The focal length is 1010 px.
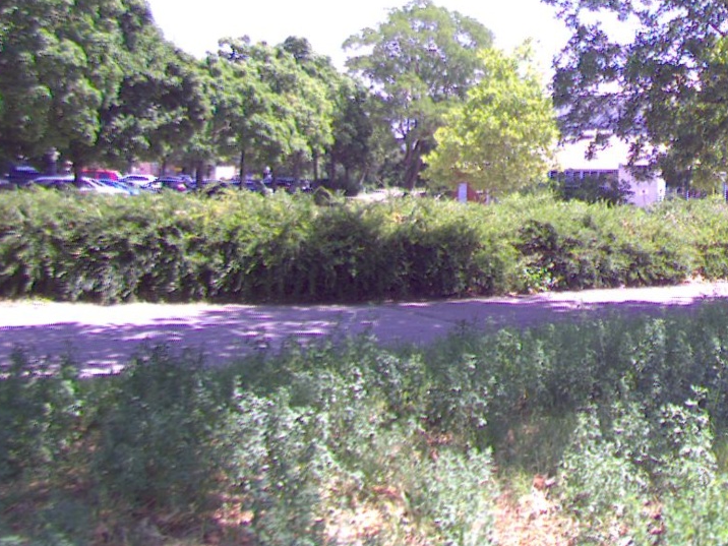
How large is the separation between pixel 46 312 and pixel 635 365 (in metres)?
7.84

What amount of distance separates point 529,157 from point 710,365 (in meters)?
43.8

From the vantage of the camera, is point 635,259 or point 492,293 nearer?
point 492,293

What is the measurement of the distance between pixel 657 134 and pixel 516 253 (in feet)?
32.2

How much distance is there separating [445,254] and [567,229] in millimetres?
2150

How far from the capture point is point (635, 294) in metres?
13.9

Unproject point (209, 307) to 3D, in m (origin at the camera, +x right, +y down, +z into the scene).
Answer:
(-1.73, 0.38, 12.66)

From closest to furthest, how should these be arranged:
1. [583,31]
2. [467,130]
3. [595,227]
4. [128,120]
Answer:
[595,227], [583,31], [128,120], [467,130]

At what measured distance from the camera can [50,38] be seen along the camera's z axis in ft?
109

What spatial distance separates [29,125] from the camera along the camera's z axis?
3692cm

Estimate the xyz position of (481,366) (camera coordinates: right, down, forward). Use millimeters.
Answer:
(837, 640, 7159)

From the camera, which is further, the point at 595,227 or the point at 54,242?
the point at 595,227

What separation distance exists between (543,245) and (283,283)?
4.07 m

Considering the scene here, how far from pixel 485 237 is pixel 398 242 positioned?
4.95 ft

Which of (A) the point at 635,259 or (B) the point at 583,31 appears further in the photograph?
(B) the point at 583,31

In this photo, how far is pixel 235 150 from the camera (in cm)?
5920

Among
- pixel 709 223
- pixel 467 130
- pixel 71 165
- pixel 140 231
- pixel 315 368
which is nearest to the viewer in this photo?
pixel 315 368

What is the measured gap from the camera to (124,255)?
13.3m

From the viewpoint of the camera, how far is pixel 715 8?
2090 cm

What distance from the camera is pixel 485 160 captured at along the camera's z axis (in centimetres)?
4983

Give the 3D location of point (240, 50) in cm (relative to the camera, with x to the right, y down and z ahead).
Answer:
(-775, -1410, 6895)

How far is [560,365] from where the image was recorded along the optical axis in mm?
6364

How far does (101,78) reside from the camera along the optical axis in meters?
36.2
